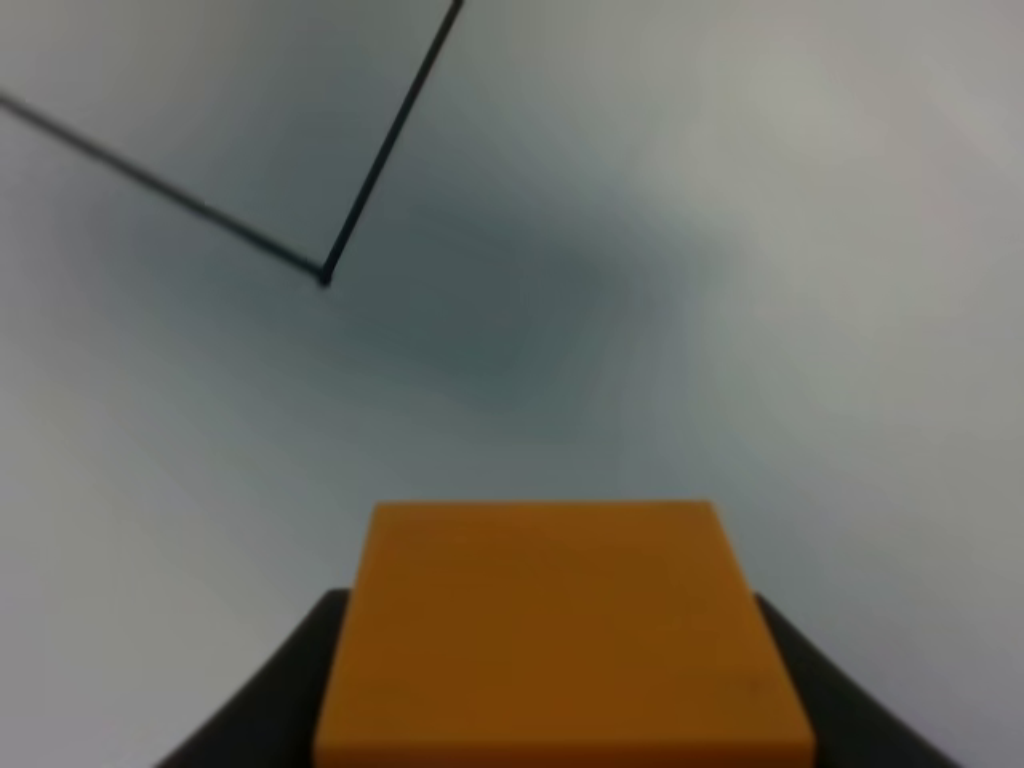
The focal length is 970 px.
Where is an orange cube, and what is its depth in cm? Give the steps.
Pixel: (560, 642)
Endpoints: (341, 634), (770, 634)
Apparent size = 770 − 341 = 429 px
Physical size ≈ 4.3 cm
Depth = focal length × physical size / apparent size = 970 × 4.3 / 429 = 9.7 cm
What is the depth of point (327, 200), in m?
0.21
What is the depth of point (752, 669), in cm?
9.3
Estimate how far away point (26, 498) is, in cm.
23.9
